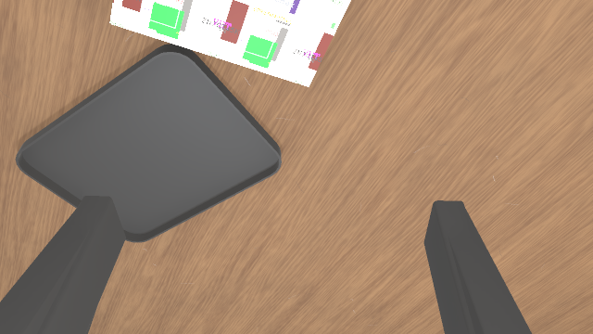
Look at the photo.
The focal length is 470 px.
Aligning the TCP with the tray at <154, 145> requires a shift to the left.
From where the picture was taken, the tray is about 443 millimetres away.
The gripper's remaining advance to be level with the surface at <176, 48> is 266 millimetres.
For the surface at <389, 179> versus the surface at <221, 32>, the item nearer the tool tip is the surface at <221, 32>.
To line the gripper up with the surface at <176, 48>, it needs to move 99 millimetres to the left.
